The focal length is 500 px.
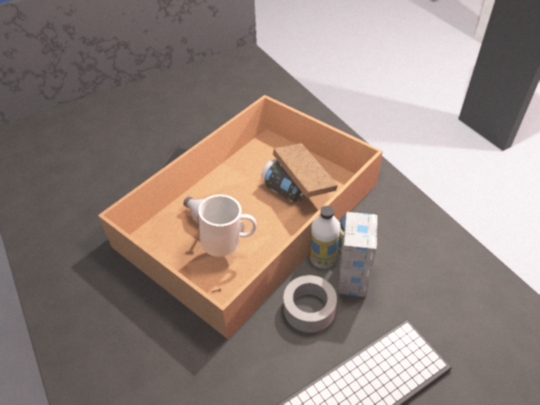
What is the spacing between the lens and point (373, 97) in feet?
8.731

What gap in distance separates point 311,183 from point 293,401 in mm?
511

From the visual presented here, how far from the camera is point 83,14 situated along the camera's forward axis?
1518mm

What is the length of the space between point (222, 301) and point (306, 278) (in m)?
0.198

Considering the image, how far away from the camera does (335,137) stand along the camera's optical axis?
1.364m

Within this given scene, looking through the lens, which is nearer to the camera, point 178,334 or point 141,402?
point 141,402

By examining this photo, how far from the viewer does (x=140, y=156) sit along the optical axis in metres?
1.478

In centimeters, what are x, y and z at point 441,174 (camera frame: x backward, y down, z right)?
(-225.2, -12.8, 77.5)

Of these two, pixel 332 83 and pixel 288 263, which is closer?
pixel 288 263

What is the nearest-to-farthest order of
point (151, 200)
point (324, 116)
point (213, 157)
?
point (151, 200), point (213, 157), point (324, 116)

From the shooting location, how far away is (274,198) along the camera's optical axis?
134.2 centimetres

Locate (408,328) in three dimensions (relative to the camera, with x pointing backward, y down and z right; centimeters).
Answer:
(-105.6, 26.7, 29.4)

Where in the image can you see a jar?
(280, 181)

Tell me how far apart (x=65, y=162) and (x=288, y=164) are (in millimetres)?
677

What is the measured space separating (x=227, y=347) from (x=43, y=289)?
1.528 feet

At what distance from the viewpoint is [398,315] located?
109.7 centimetres

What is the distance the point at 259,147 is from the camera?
4.879 feet

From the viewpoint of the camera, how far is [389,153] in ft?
7.735
